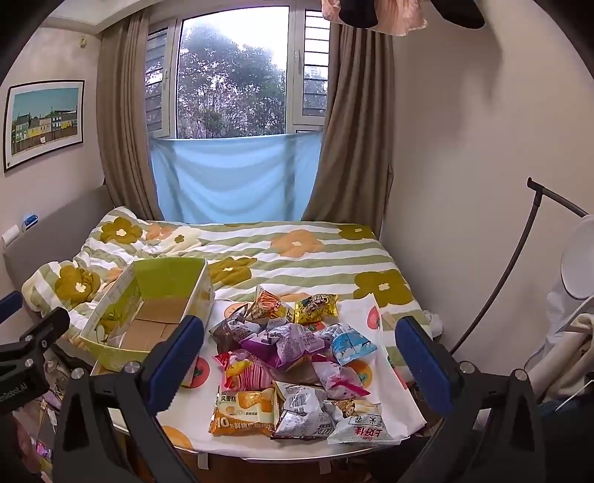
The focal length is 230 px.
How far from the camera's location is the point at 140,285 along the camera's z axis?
22.55 inches

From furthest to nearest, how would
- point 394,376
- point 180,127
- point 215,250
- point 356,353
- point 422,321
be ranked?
point 180,127 → point 215,250 → point 422,321 → point 356,353 → point 394,376

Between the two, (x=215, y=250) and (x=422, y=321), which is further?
(x=215, y=250)

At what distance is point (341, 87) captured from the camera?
1257mm

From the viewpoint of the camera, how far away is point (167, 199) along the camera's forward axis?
170.4 centimetres

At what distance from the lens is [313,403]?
0.314 metres

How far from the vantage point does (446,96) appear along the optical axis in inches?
29.93

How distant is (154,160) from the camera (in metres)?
1.516

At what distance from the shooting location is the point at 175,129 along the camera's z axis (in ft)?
4.788

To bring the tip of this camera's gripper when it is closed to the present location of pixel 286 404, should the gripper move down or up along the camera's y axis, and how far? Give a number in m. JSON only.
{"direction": "down", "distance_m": 0.217}

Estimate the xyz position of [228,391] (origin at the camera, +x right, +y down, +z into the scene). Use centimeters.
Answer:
(-12.4, 25.1, 34.6)

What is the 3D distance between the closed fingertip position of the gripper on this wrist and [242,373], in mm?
312

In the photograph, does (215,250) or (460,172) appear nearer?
(460,172)

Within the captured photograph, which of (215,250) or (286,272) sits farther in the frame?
(215,250)

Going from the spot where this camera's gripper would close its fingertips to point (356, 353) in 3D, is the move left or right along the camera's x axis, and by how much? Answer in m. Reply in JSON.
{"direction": "right", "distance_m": 0.120}

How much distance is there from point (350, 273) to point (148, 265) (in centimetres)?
86.7

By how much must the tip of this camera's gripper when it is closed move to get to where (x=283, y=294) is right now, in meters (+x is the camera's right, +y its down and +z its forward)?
(-0.061, 0.137, 0.821)

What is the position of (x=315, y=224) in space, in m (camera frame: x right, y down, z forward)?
(0.126, -0.194, 1.548)

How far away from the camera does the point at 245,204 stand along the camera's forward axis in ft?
5.949

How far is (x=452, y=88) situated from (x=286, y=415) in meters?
1.381

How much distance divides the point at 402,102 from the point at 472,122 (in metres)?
0.785

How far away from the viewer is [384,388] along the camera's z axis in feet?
1.239

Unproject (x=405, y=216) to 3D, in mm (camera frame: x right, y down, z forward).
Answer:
(711, -243, 1365)

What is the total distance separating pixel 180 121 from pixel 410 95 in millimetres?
1734

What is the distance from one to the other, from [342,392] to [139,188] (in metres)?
1.919

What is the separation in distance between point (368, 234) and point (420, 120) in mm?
834

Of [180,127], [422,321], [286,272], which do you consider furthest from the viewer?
[180,127]
